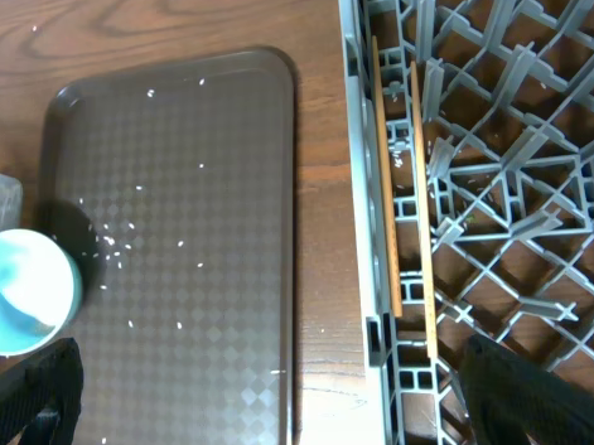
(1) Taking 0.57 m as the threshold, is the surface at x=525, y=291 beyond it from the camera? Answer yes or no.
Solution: no
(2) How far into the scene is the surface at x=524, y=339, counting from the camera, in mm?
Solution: approx. 318 mm
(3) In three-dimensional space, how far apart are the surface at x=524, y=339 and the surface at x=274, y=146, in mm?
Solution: approx. 262 mm
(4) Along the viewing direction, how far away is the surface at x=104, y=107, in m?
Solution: approx. 0.451 m
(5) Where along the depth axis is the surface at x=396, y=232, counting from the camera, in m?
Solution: approx. 0.349 m
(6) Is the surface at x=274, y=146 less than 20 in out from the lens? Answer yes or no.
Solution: yes
